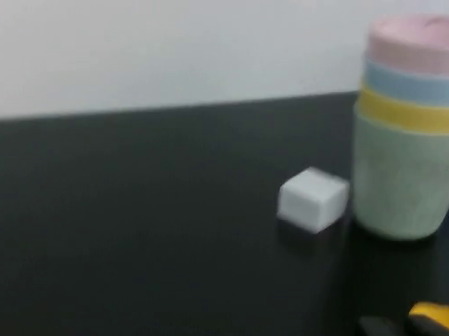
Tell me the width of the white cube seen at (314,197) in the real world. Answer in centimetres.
I'd estimate 4.9cm.
